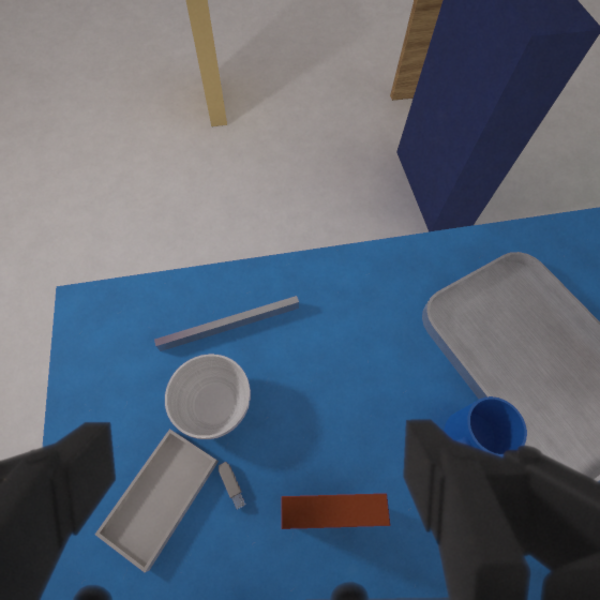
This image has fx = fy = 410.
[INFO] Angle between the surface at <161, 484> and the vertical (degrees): 90
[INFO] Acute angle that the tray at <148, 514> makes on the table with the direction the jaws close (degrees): 59
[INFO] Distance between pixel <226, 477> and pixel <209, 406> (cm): 9.4
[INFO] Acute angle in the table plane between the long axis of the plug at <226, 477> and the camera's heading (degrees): 32
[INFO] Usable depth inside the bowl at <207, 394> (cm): 5.2
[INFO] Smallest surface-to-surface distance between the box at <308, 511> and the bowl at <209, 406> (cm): 9.8
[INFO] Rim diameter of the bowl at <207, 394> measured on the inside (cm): 9.9
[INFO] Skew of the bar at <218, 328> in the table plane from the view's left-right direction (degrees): 20
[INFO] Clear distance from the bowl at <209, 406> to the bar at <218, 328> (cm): 5.0
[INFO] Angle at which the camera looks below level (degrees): 63
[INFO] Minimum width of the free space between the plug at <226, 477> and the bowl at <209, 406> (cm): 3.3
